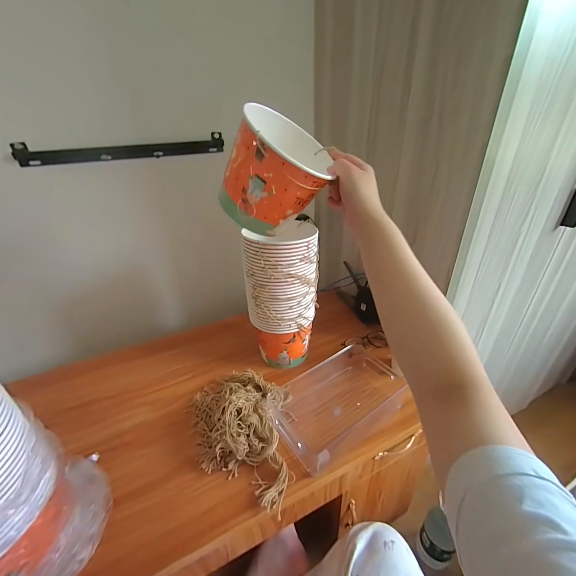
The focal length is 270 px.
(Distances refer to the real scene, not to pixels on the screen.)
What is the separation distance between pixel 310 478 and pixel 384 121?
2.593ft

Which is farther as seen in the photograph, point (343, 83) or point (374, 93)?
point (343, 83)

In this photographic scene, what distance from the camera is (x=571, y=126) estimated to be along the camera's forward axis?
55.8 cm

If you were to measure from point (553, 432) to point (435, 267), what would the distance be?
1219mm

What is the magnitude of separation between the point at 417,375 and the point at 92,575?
544 mm

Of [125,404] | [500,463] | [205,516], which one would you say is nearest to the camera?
[500,463]

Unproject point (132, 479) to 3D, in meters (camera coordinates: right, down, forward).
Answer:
(-0.285, 0.348, 0.488)

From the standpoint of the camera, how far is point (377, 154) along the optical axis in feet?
2.338

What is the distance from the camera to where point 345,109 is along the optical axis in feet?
2.539

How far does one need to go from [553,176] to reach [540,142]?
12.4 centimetres

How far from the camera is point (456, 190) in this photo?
55.5cm

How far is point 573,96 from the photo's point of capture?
528 mm

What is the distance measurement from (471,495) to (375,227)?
0.287 metres

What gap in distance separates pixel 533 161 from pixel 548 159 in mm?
49

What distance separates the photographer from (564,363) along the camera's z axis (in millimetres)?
1224

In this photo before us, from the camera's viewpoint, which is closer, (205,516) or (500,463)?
(500,463)

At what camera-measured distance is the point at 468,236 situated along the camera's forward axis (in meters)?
0.570

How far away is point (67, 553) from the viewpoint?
37.3cm

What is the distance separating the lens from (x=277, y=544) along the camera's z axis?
1.995ft

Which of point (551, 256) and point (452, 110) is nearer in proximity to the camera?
point (452, 110)

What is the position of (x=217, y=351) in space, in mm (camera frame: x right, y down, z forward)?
(-204, 182, 774)

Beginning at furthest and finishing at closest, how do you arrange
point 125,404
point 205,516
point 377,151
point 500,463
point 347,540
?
point 377,151 → point 125,404 → point 347,540 → point 205,516 → point 500,463

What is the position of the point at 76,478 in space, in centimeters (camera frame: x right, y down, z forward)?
(-35.8, 32.3, 45.2)
